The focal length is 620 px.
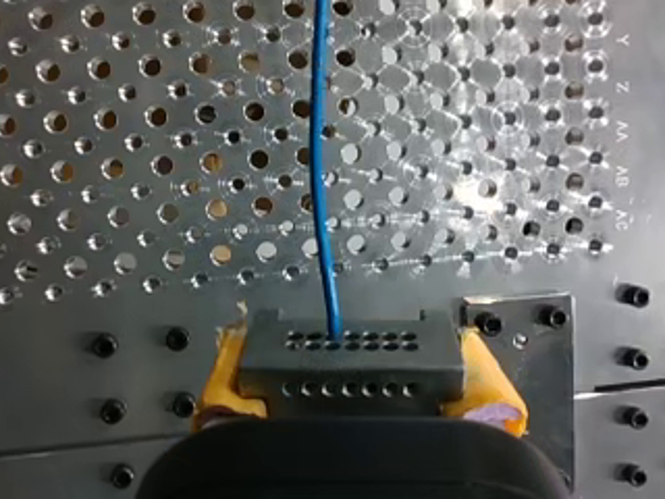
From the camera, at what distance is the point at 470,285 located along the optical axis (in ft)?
0.93

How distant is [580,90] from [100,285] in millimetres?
225

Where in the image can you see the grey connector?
[350,352]

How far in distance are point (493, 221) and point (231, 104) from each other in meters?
0.12

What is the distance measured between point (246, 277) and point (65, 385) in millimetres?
91

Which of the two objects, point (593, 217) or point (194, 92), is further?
point (593, 217)

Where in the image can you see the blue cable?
(316, 156)

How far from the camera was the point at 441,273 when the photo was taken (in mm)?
283

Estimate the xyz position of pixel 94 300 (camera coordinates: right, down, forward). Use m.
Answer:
(-0.102, 0.022, 0.269)

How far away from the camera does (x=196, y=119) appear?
26.3 cm

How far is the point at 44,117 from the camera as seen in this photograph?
0.26m

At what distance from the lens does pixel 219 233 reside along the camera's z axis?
27.0 centimetres

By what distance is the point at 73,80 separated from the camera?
0.26 m

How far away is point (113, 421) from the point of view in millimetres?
273

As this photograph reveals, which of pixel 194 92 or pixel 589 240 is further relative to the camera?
pixel 589 240

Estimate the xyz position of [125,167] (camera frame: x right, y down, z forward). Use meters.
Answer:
(-0.086, -0.034, 0.263)

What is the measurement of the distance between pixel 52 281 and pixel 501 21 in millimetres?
220

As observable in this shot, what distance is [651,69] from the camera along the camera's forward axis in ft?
0.92
